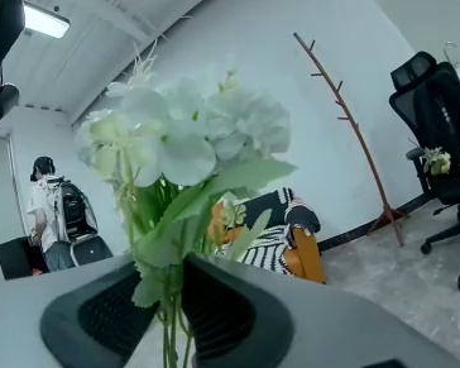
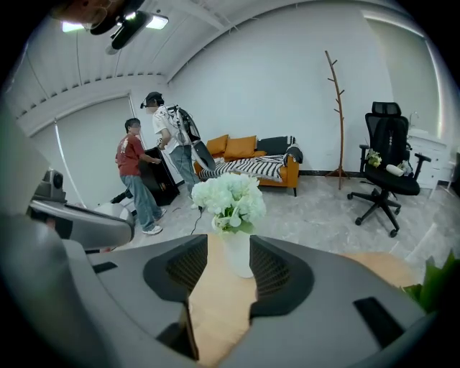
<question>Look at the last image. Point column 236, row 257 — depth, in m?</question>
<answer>~0.24 metres.</answer>
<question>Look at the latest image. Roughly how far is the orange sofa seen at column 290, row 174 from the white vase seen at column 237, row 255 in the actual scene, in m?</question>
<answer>~1.10 metres.</answer>
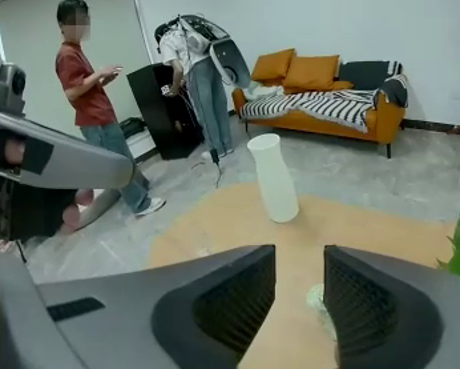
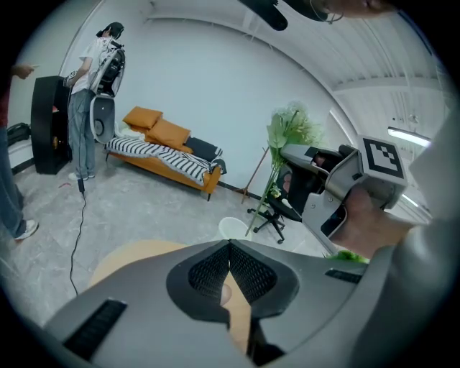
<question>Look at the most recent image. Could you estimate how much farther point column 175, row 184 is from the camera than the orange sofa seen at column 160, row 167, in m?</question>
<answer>~0.30 metres.</answer>
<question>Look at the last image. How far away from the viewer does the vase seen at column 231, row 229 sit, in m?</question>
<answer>~0.24 metres.</answer>
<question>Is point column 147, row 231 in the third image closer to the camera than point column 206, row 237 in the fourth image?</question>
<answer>No.</answer>
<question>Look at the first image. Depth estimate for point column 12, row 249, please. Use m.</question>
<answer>~0.93 metres.</answer>
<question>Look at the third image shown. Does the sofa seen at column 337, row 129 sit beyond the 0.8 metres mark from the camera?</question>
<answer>Yes.</answer>
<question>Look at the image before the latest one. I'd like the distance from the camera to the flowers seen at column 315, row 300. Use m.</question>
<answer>~0.31 metres.</answer>
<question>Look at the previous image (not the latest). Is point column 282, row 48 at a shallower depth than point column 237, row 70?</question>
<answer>No.</answer>
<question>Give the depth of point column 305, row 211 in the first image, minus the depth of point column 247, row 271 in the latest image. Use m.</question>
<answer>1.14 metres.</answer>
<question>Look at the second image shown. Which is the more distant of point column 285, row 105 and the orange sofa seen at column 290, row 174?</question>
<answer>Point column 285, row 105.</answer>
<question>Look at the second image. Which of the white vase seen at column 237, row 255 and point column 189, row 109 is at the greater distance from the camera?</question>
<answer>Point column 189, row 109.</answer>
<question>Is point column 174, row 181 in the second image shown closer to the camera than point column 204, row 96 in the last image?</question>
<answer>No.</answer>
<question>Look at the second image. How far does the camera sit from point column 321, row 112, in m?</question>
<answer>~1.05 metres.</answer>
